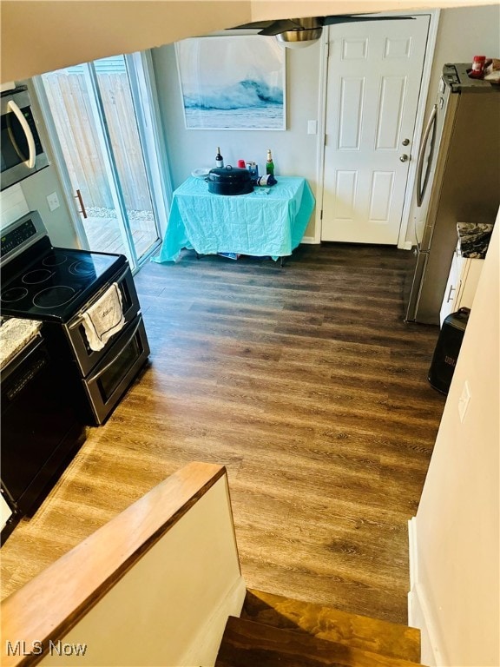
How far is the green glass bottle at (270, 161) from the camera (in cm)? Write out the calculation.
Edges: (269, 149), (271, 176)
Physical size: about 26.4 cm
Apparent size = sqrt((271 - 269)^2 + (176 - 149)^2) = 27 px
Focal length: about 450 px
Distance from the camera = focal length * physical size / apparent size = 450 * 26.4 / 27 = 440.0 cm
